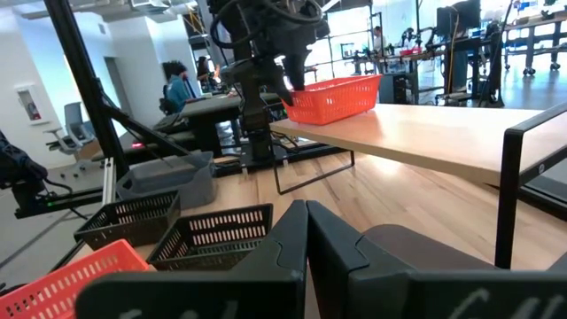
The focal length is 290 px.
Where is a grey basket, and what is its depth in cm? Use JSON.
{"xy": [182, 174], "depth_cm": 69.4}
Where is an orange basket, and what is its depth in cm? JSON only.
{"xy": [333, 98], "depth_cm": 44.3}
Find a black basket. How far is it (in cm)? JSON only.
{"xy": [209, 239], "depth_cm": 45.4}
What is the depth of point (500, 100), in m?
3.310
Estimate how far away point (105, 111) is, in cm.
66.6
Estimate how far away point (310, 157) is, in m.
0.771
